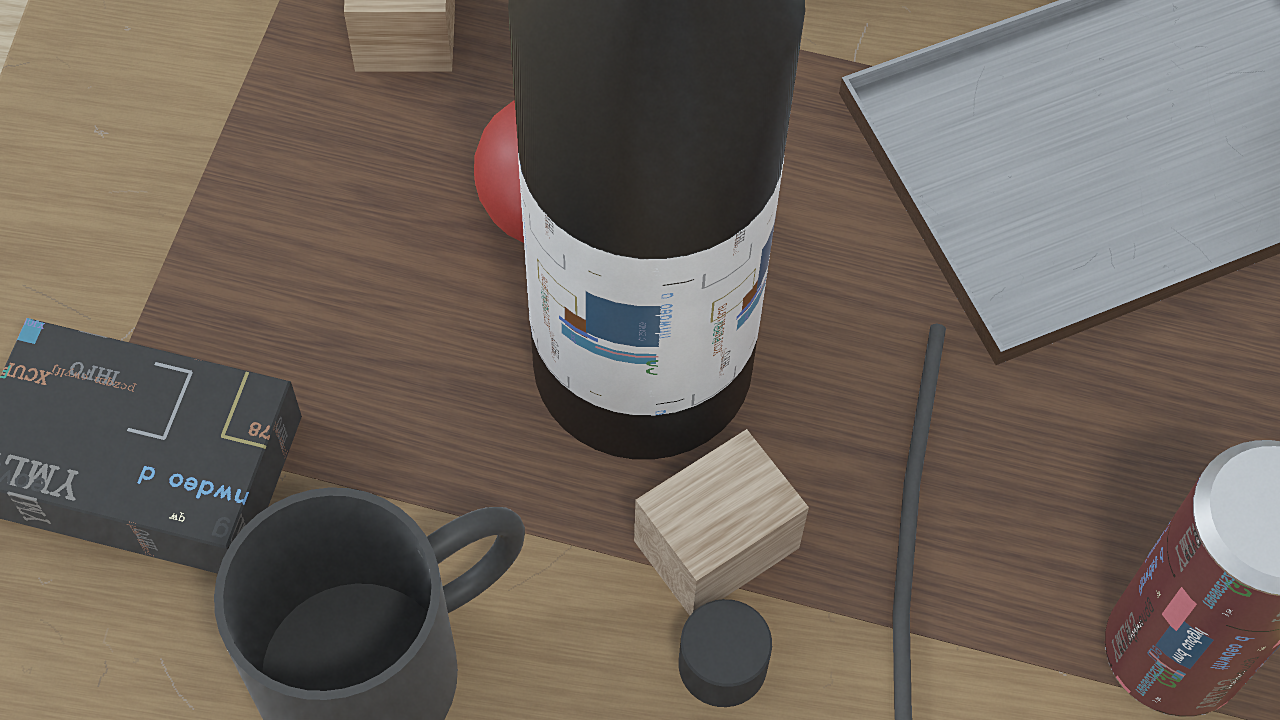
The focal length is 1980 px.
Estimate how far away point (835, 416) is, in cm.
78.3
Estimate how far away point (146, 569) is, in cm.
74.9
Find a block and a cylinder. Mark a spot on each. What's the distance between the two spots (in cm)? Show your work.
Block: at (719, 522), depth: about 71.8 cm
Cylinder: at (724, 653), depth: about 71.1 cm
Difference in the image plane: about 4.6 cm
Depth difference = 71.8 - 71.1 = 0.7 cm
Straight-line distance = sqrt(difference in the image plane^2 + depth difference^2) = sqrt(4.6^2 + 0.7^2) = 4.7 cm
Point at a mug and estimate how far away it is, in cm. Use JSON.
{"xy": [351, 605], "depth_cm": 74.0}
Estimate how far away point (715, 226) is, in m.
0.626
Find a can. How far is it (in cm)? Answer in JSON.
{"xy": [1205, 591], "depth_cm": 63.5}
